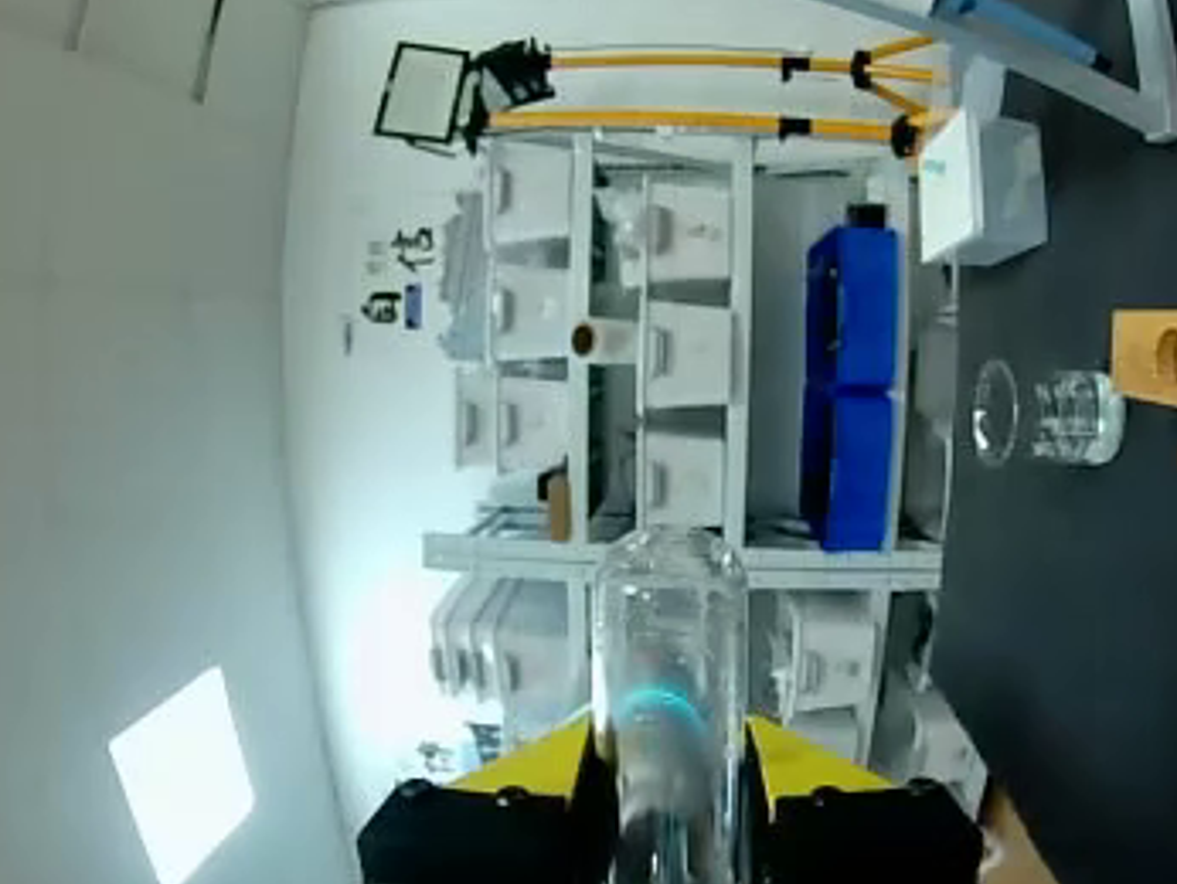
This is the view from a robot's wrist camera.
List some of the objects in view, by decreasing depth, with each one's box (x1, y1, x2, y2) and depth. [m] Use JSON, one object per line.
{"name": "white storage bin", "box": [480, 581, 578, 738], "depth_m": 2.030}
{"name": "white storage bin", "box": [456, 367, 500, 469], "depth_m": 2.008}
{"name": "white storage bin", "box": [871, 677, 987, 819], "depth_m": 1.990}
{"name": "white storage bin", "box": [493, 377, 568, 473], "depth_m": 1.984}
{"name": "metal shelving unit", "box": [422, 129, 942, 762], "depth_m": 1.956}
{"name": "white storage bin", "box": [640, 428, 725, 527], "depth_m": 1.920}
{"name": "white storage bin", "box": [486, 262, 571, 364], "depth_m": 1.886}
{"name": "white storage bin", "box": [776, 592, 878, 717], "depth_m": 1.857}
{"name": "blue storage bin", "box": [799, 384, 895, 551], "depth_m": 1.787}
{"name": "white storage bin", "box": [486, 143, 575, 245], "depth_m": 1.782}
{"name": "white storage bin", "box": [643, 299, 735, 408], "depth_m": 1.769}
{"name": "white storage bin", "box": [643, 180, 731, 282], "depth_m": 1.765}
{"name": "blue storage bin", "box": [806, 224, 901, 391], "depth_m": 1.704}
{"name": "white plastic box", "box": [918, 109, 1048, 265], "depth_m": 0.467}

